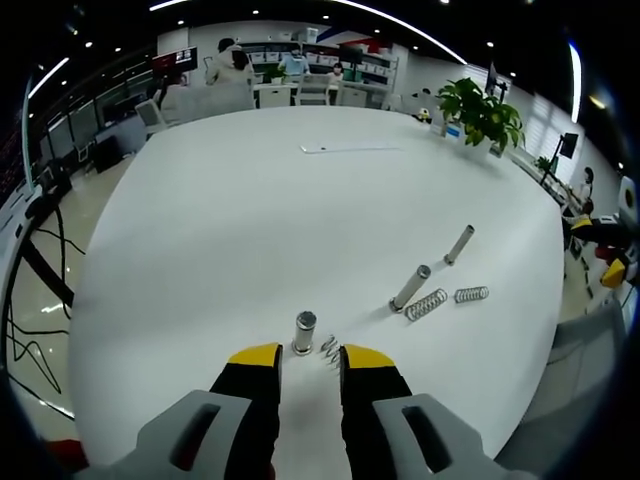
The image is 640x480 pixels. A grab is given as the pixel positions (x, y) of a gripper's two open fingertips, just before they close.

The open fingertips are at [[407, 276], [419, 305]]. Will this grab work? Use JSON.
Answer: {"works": true}

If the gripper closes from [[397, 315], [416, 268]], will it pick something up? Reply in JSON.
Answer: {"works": true}

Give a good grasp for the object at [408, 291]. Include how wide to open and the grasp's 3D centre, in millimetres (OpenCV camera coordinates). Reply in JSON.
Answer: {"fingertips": [[405, 315], [411, 269]], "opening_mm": 51, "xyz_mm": [82, 36, 170]}

